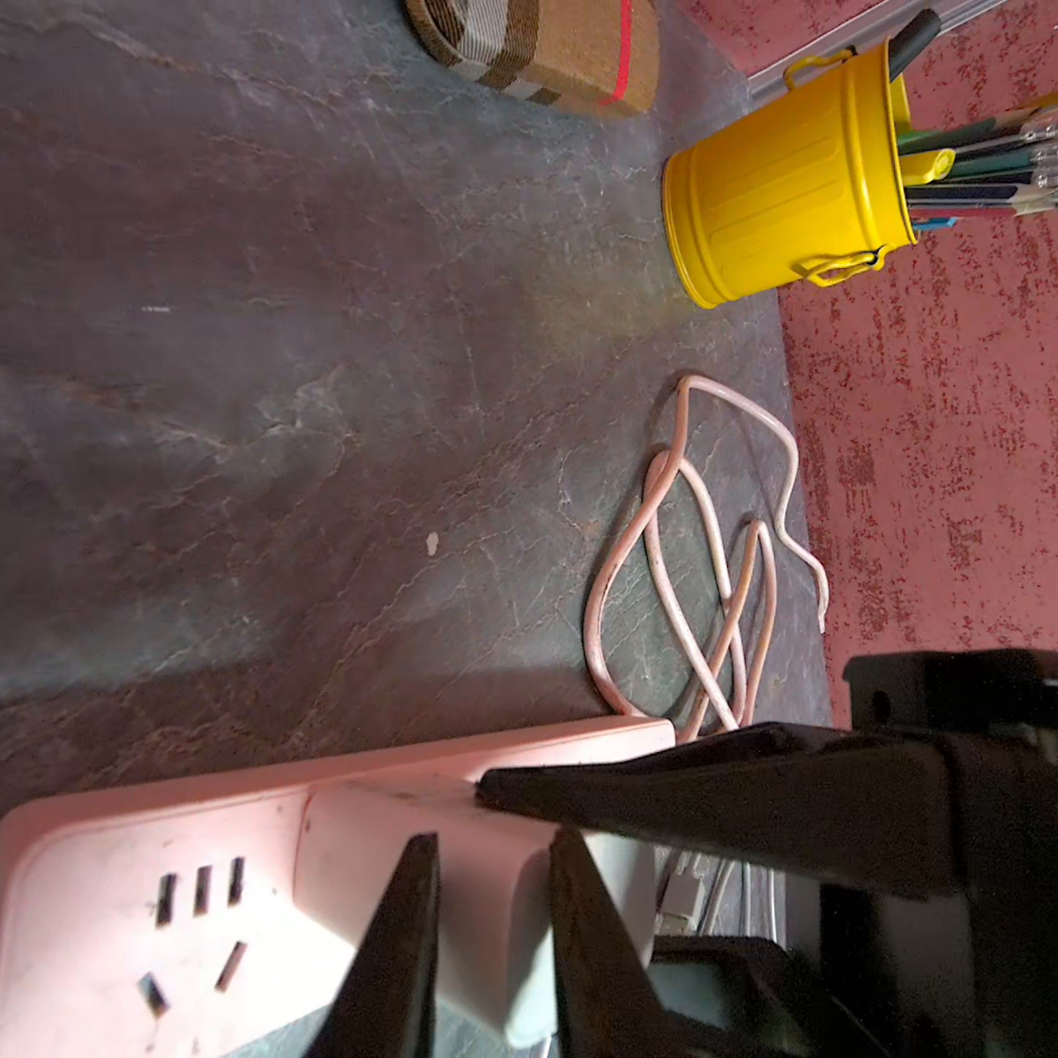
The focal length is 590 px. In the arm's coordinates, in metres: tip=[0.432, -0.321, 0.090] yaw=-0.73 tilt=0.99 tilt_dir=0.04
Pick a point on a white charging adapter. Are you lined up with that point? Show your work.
White charging adapter: pixel (491, 890)
Going straight down, the gripper lands at: (495, 860)
Error right in the image ≈ -0.004 m
Error up in the image ≈ -0.003 m
Image right, in the arm's axes = (cos(yaw), sin(yaw)) = (cos(-0.73), sin(-0.73)) = (0.745, -0.667)
Image up, in the arm's axes = (-sin(yaw), cos(yaw)) = (0.667, 0.745)
Move = error right * image right + error up * image up = -0.004 * (0.745, -0.667) + (-0.003) * (0.667, 0.745) = (-0.005, 0.000) m
Goal = tip + move = (0.432, -0.321) + (-0.005, 0.000) = (0.427, -0.321) m
Length of the move = sqrt((-0.005)^2 + 0.000^2) = 0.005 m
Lined up (within 0.02 m)? 0.005 < 0.02, so yes
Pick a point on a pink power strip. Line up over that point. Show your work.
Pink power strip: pixel (129, 853)
Going straight down, the gripper lands at: (495, 860)
Error right in the image ≈ -0.036 m
Error up in the image ≈ -0.002 m
Image right, in the arm's axes = (cos(yaw), sin(yaw)) = (cos(-0.73), sin(-0.73)) = (0.745, -0.667)
Image up, in the arm's axes = (-sin(yaw), cos(yaw)) = (0.667, 0.745)
Move = error right * image right + error up * image up = -0.036 * (0.745, -0.667) + (-0.002) * (0.667, 0.745) = (-0.028, 0.023) m
Goal = tip + move = (0.432, -0.321) + (-0.028, 0.023) = (0.404, -0.298) m
Length of the move = sqrt((-0.028)^2 + 0.023^2) = 0.036 m
Lined up already (within 0.02 m)? 0.036 >= 0.02, so no
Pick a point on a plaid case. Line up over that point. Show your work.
Plaid case: pixel (554, 49)
Going straight down, the gripper lands at: (495, 860)
Error right in the image ≈ 0.085 m
Error up in the image ≈ 0.234 m
Image right, in the arm's axes = (cos(yaw), sin(yaw)) = (cos(-0.73), sin(-0.73)) = (0.745, -0.667)
Image up, in the arm's axes = (-sin(yaw), cos(yaw)) = (0.667, 0.745)
Move = error right * image right + error up * image up = 0.085 * (0.745, -0.667) + 0.234 * (0.667, 0.745) = (0.219, 0.118) m
Goal = tip + move = (0.432, -0.321) + (0.219, 0.118) = (0.651, -0.203) m
Length of the move = sqrt(0.219^2 + 0.118^2) = 0.249 m
Lined up already (within 0.02 m)? 0.249 >= 0.02, so no
